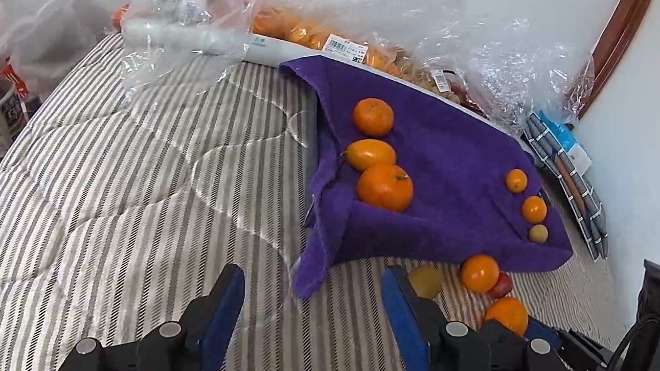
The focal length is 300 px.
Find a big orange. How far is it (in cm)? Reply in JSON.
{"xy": [373, 115], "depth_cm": 27.6}
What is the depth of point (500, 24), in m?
0.35
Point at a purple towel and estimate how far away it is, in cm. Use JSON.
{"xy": [463, 210], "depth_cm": 26.9}
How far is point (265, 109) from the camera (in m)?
0.28
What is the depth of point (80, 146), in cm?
18.2
